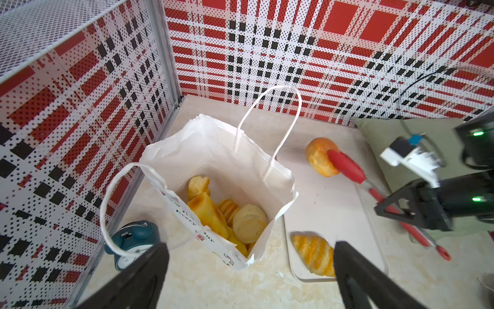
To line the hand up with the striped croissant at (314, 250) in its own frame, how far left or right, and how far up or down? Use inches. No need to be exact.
6 inches right; 12 inches down
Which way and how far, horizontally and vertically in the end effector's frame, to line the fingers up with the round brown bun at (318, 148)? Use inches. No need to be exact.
6 inches right; 3 inches down
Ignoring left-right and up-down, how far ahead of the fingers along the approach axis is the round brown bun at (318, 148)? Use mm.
301 millimetres
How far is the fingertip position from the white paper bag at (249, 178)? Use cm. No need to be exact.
27 centimetres
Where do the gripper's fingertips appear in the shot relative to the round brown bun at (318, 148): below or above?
below
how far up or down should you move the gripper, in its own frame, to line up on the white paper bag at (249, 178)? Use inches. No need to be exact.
5 inches down
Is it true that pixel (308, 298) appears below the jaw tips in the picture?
yes
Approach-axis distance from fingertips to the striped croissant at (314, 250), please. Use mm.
211 millimetres
